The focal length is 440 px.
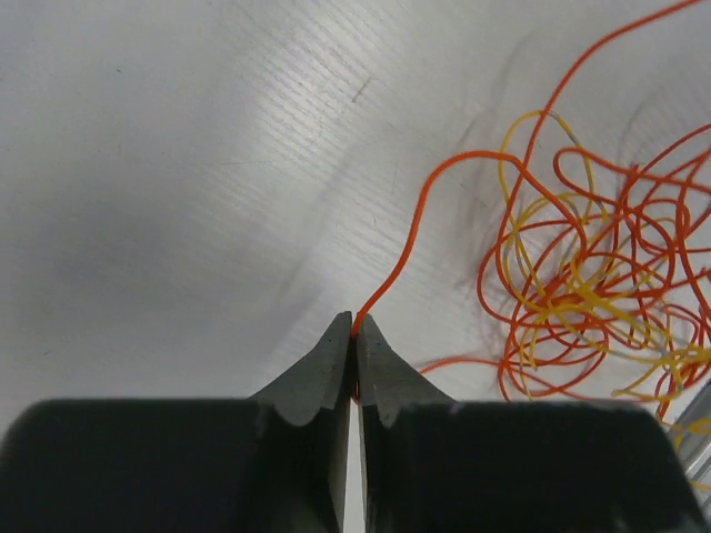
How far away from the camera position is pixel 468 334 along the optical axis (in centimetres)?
19.6

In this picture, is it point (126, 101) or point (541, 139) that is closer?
point (126, 101)

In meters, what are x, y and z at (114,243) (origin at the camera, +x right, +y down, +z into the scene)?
(-0.078, -0.011, 0.148)

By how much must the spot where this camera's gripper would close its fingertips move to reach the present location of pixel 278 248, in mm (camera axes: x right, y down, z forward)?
(-23, -28, 13)

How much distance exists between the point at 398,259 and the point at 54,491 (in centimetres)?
15.3

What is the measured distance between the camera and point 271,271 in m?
0.16

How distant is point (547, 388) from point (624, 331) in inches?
1.98

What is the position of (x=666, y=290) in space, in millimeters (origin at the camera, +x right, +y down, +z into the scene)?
(162, 6, 211)

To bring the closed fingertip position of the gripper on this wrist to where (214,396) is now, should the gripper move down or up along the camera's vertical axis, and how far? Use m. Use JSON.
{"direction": "down", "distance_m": 0.031}

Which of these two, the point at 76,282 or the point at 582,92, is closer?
the point at 76,282

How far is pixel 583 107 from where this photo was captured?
0.569 ft

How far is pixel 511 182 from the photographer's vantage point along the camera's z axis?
176 mm

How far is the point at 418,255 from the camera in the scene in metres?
0.18

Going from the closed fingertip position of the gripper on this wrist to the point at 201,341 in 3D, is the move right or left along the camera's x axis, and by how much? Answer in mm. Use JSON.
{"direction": "left", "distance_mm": 52}

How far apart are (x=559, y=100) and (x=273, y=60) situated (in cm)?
11.3

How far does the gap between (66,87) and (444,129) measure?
0.413ft

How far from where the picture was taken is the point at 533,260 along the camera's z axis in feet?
0.63

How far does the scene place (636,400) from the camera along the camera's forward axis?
24.1 centimetres

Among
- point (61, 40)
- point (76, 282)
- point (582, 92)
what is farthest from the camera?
point (582, 92)

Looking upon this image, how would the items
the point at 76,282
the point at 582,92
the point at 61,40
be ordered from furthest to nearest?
1. the point at 582,92
2. the point at 76,282
3. the point at 61,40

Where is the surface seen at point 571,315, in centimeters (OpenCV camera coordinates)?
(11.0, 1.9, 20.5)

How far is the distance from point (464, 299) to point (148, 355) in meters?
0.13

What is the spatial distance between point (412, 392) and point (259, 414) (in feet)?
0.17

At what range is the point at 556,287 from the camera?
0.20 m

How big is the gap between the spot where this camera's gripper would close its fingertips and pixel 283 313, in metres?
0.03

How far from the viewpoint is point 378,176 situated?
6.39 inches

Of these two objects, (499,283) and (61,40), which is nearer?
(61,40)
